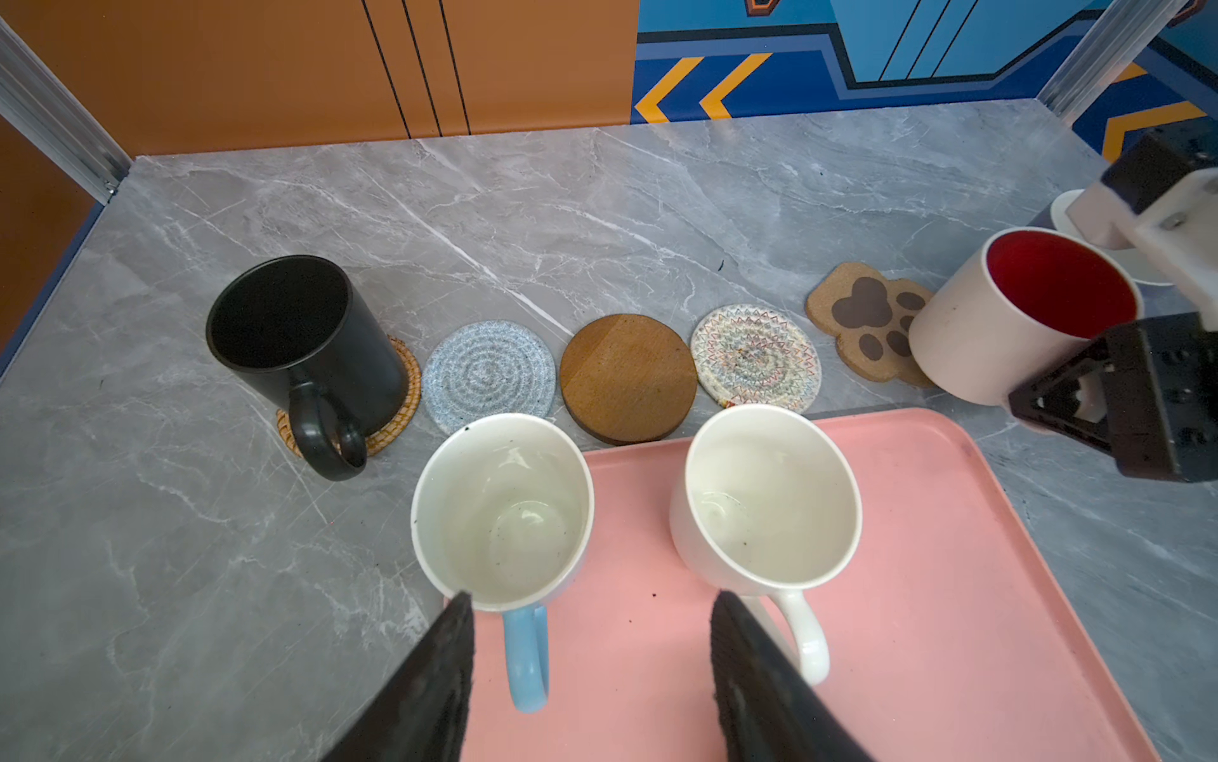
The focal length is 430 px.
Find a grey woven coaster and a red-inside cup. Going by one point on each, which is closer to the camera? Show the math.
Grey woven coaster: pixel (488, 371), depth ≈ 34.2 cm
Red-inside cup: pixel (1059, 281), depth ≈ 28.5 cm
Compare the depths: 28.5 < 34.2
Answer: red-inside cup
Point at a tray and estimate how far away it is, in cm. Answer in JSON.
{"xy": [970, 673], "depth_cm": 25.3}
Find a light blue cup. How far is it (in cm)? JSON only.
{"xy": [501, 509], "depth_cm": 28.7}
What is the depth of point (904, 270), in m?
0.410
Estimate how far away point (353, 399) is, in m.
0.280
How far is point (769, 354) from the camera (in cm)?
35.4
